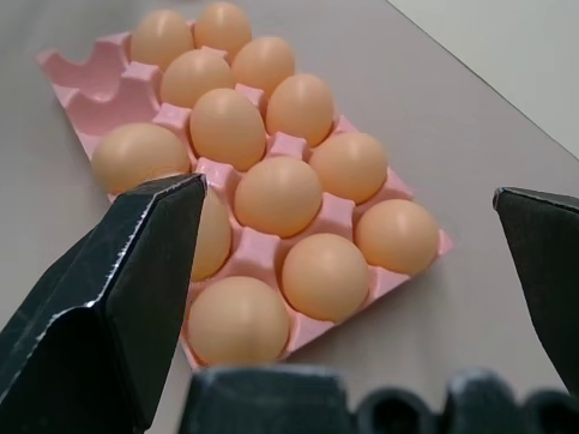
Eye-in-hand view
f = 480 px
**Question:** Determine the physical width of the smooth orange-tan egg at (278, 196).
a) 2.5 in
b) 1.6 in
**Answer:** b

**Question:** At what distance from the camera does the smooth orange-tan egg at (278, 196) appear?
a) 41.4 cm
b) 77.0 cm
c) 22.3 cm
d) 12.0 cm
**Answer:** c

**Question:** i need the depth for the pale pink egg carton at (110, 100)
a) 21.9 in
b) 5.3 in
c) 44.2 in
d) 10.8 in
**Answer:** d

